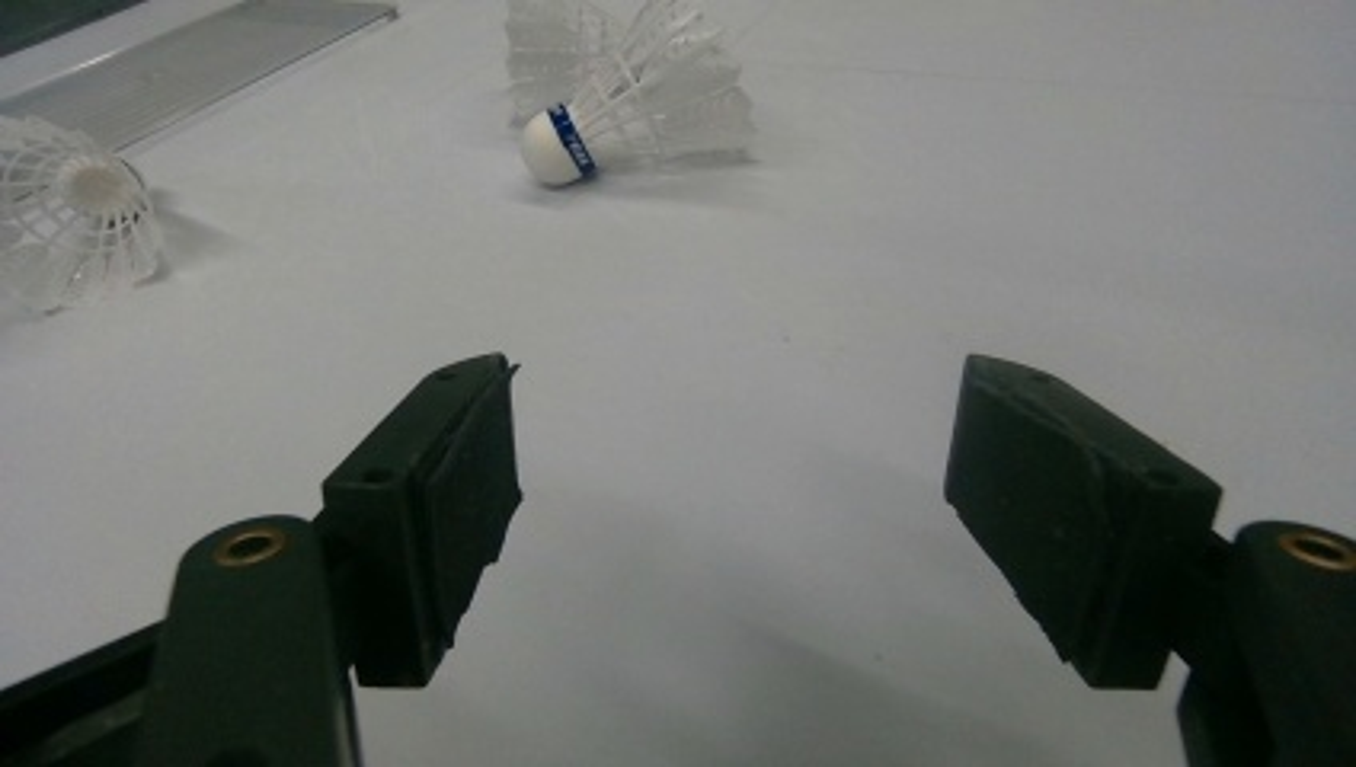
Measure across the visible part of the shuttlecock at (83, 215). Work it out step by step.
Physical span ≈ 5.8 cm
Opposite edges: (83, 135), (83, 302)
Span in pixels = 302 - 135 = 167 px
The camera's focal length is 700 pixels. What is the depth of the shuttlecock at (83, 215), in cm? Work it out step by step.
Distance from the camera = focal length × physical span / span in pixels = 700 × 5.8 / 167 = 24.3 cm
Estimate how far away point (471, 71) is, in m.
0.352
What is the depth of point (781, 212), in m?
0.228
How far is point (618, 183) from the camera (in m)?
0.252
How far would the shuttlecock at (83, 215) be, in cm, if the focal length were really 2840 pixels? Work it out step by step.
Distance from the camera = focal length × physical span / span in pixels = 2840 × 5.8 / 167 = 98.6 cm
